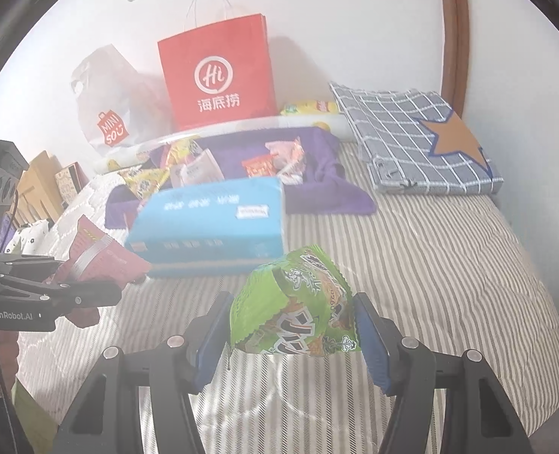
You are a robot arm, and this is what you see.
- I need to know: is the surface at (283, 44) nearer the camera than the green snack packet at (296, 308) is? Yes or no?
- no
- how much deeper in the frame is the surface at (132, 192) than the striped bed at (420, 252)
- 11.6 cm
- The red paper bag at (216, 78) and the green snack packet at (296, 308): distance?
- 47.5 cm
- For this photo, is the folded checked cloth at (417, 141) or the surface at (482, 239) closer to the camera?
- the surface at (482, 239)
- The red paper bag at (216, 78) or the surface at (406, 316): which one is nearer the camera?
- the surface at (406, 316)
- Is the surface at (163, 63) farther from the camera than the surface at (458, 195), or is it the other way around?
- the surface at (163, 63)
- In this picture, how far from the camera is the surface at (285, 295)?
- 8.5 cm
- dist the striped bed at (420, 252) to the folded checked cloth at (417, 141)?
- 23.1 cm
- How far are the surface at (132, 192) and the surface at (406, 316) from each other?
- 41.1 cm
